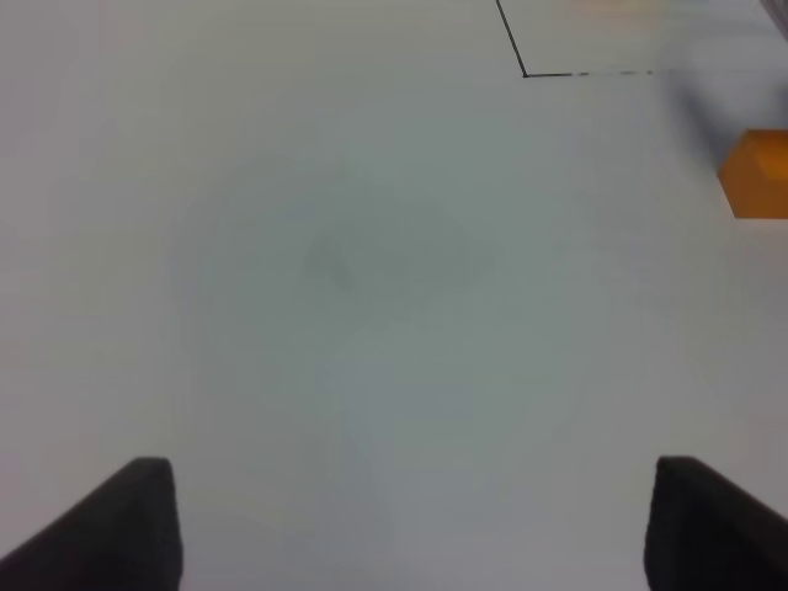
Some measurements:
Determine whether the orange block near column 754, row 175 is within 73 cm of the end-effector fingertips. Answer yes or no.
Yes
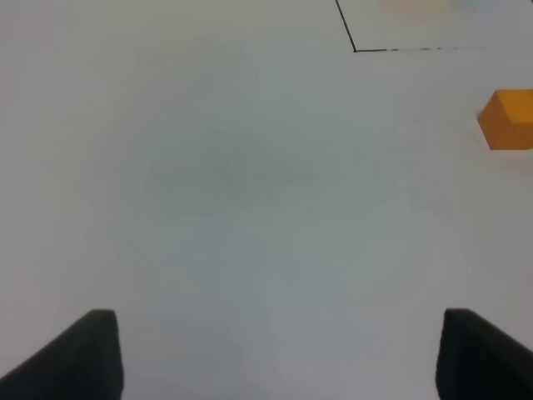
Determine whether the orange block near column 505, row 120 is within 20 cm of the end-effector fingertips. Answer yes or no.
No
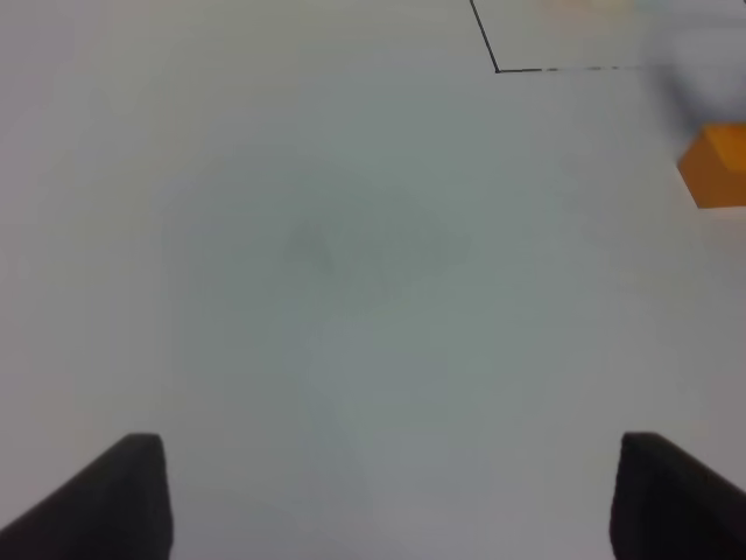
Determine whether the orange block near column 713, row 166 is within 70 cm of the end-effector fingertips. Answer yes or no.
Yes
